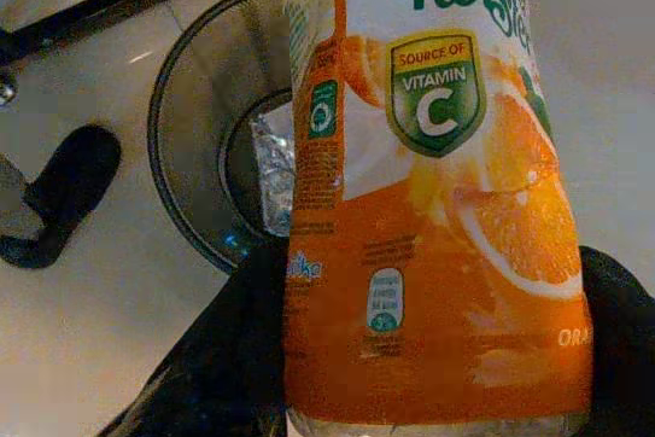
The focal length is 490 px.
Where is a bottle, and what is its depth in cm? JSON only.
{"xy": [438, 328], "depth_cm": 6.5}
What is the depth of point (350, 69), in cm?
8.1
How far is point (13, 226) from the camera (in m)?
0.57
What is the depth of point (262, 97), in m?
0.56
